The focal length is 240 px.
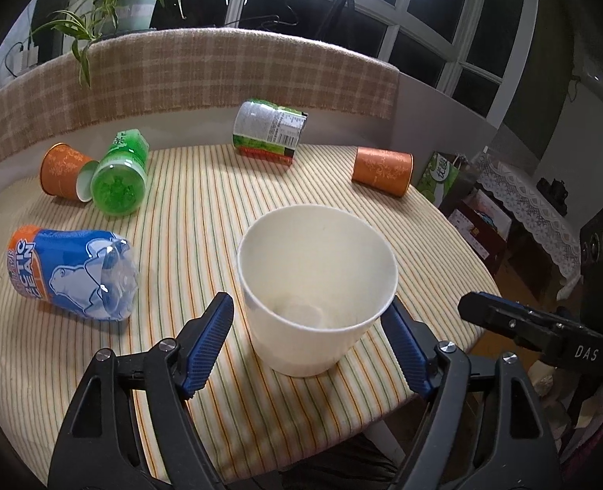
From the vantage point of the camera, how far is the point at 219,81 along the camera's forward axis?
0.288m

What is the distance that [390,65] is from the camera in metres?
0.379

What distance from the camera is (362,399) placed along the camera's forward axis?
0.477 ft

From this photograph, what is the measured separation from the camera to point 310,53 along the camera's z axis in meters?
0.304

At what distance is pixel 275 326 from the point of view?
3.75 inches

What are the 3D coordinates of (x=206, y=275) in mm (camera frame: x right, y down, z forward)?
(-81, 26, 192)

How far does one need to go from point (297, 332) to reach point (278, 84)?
1.269ft

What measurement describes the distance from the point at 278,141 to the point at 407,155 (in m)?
0.188

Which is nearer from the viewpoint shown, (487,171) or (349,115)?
(349,115)

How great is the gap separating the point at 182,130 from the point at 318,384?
0.388 meters

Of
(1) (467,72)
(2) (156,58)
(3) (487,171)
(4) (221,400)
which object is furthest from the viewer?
(1) (467,72)

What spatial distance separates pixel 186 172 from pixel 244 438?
0.301 metres

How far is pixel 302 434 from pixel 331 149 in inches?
17.08

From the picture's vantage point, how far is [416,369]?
70 mm

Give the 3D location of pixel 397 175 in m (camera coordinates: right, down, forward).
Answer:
(0.137, -0.099, 0.312)

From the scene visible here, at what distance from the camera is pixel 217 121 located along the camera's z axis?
339 mm

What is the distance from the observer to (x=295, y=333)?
93 mm

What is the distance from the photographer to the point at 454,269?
26.8 cm

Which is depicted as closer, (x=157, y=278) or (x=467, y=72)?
(x=157, y=278)

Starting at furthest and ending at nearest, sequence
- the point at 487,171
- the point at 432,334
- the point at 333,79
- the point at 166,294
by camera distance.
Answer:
the point at 487,171 > the point at 333,79 > the point at 166,294 > the point at 432,334

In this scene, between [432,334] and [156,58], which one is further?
[156,58]

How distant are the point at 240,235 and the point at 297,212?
4.47 inches

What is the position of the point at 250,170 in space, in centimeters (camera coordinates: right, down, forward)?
(-7.1, -10.3, 31.5)
